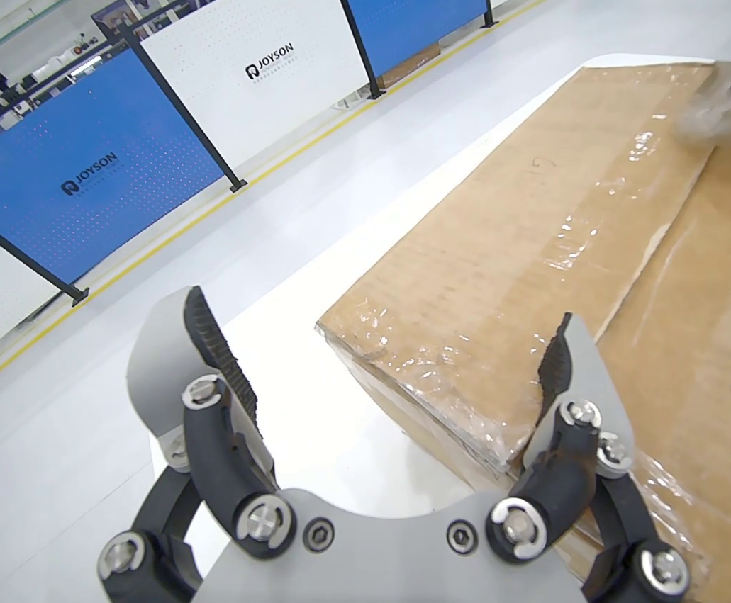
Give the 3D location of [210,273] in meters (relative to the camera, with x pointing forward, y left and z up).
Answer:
(2.025, 0.901, 0.161)

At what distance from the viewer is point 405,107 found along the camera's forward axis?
102.08 inches

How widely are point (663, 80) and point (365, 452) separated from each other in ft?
1.173

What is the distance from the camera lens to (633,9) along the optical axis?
2.343 meters

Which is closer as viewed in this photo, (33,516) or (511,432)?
(511,432)

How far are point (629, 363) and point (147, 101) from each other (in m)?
2.883

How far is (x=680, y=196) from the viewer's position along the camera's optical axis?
0.124m

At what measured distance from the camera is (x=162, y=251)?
8.069ft

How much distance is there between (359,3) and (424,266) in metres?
3.311

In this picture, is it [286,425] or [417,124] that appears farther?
[417,124]

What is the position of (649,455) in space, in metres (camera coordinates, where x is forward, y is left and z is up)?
(0.080, -0.073, -0.040)

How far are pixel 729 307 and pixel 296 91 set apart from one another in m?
3.080

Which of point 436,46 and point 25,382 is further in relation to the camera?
point 436,46

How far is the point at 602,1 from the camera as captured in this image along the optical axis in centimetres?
265.4

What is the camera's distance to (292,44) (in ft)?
8.034

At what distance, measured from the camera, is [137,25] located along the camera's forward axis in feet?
6.552

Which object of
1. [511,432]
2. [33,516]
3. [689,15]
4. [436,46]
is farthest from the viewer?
[436,46]

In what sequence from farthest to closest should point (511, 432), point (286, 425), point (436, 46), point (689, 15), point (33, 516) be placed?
point (436, 46) > point (689, 15) > point (33, 516) > point (286, 425) > point (511, 432)

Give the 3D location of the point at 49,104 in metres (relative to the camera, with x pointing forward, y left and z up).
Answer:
(1.941, 1.859, 1.155)

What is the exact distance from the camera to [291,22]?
7.797 feet

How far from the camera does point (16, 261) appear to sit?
2.205 metres

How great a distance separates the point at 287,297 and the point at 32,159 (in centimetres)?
260.5

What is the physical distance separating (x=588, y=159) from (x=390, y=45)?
3393 millimetres
